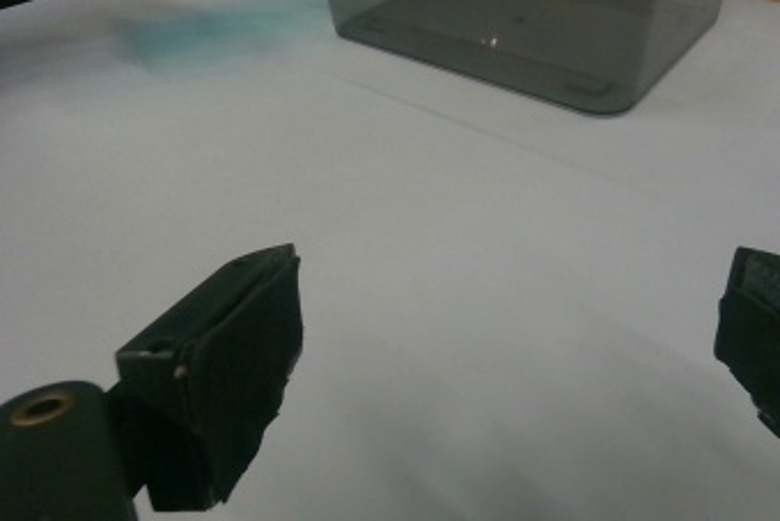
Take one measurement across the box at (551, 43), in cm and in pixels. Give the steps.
Actual size: about 20.6 cm
Opposite edges: (365, 43), (693, 43)
Apparent size = 693 - 365 = 328 px
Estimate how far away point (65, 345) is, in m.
0.184
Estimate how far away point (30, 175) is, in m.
0.260
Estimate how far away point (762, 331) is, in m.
0.081
